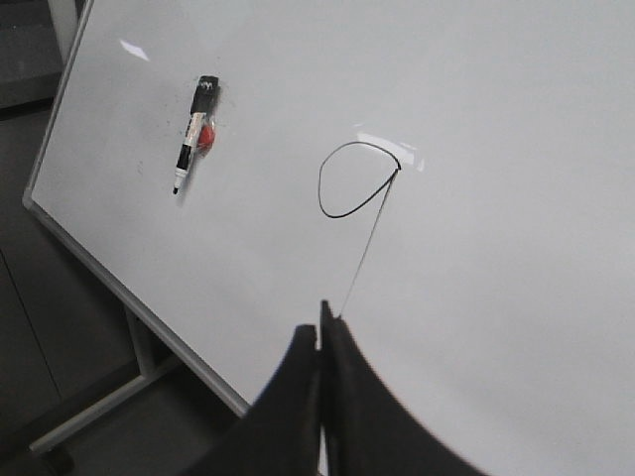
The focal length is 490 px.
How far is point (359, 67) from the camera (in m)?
0.468
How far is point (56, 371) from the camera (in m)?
1.097
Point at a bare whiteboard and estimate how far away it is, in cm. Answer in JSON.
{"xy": [490, 306], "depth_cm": 37.5}
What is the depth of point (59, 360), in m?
1.088
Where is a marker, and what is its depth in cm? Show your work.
Location: (205, 91)
Endpoints: (172, 193), (211, 76)
Apparent size = sqrt((211 - 172)^2 + (193 - 76)^2) = 123 px
True size ≈ 14.4 cm
Distance = focal length * true size / apparent size = 490 * 14.4 / 123 = 57.4 cm
